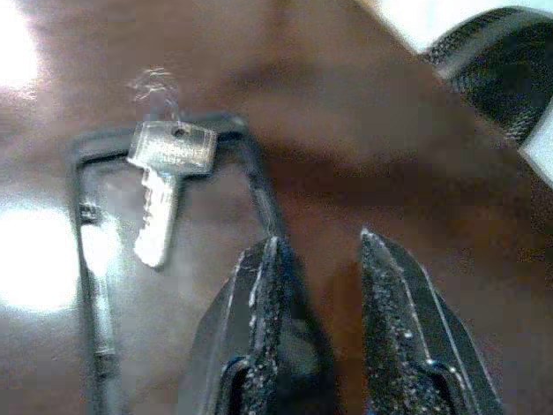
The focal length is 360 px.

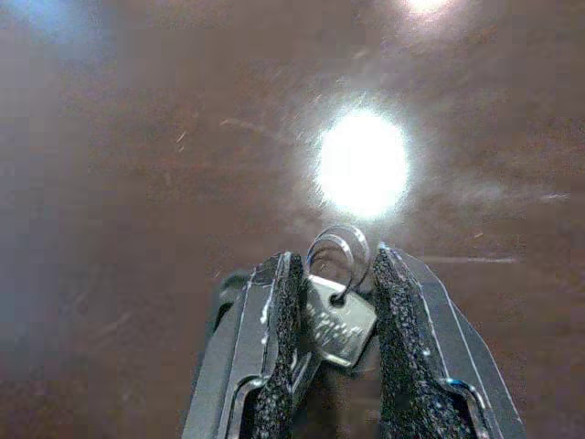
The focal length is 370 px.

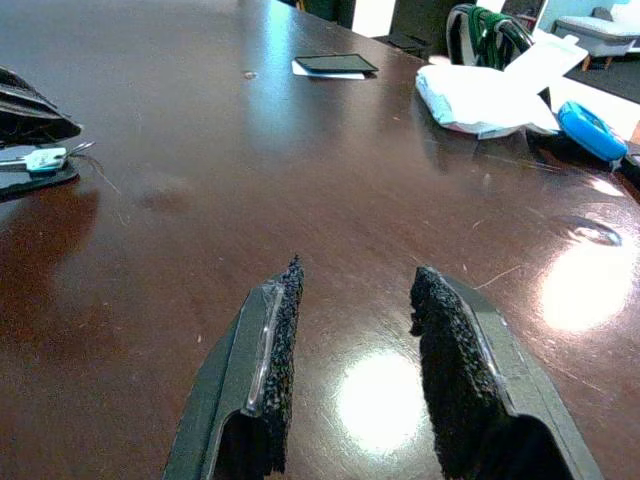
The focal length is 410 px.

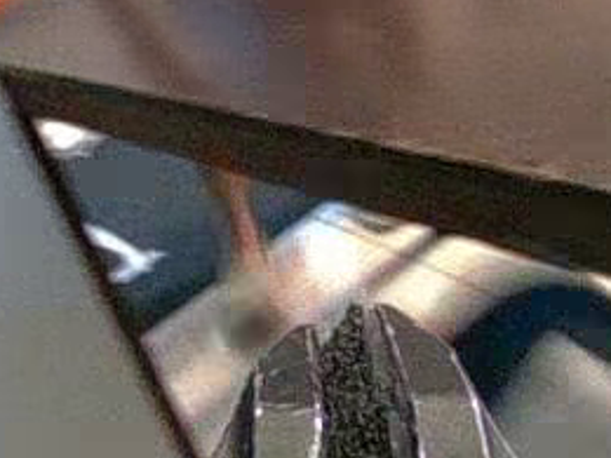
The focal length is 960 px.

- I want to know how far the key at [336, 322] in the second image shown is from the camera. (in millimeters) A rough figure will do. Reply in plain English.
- The z-distance from the camera to the key at [336, 322] in the second image shown is 109mm.
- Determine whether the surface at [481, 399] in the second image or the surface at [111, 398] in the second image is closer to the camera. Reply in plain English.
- Looking at the surface at [481, 399] in the second image and the surface at [111, 398] in the second image, the camera sits closer to the surface at [481, 399] in the second image.
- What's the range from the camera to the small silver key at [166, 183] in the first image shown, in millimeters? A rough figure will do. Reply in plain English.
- The range from the camera to the small silver key at [166, 183] in the first image shown is 121mm.
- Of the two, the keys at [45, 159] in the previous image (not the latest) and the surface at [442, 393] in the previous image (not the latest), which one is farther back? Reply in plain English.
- Between the keys at [45, 159] in the previous image (not the latest) and the surface at [442, 393] in the previous image (not the latest), the one lying at greater depth is the keys at [45, 159] in the previous image (not the latest).
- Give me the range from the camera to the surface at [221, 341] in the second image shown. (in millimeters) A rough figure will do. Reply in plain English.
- The estimated depth of the surface at [221, 341] in the second image shown from the camera is 73mm.
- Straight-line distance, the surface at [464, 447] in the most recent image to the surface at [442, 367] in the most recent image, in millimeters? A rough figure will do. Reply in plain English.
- Between the surface at [464, 447] in the most recent image and the surface at [442, 367] in the most recent image, the distance is 11mm.
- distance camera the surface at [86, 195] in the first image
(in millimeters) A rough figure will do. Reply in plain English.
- The range from the camera to the surface at [86, 195] in the first image is 118mm.
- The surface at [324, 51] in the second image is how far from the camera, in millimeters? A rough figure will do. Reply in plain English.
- Measured from the camera, the surface at [324, 51] in the second image is 163mm away.
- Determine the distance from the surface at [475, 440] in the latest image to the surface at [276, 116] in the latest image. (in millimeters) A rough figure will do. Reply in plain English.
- From the surface at [475, 440] in the latest image to the surface at [276, 116] in the latest image it is 472mm.
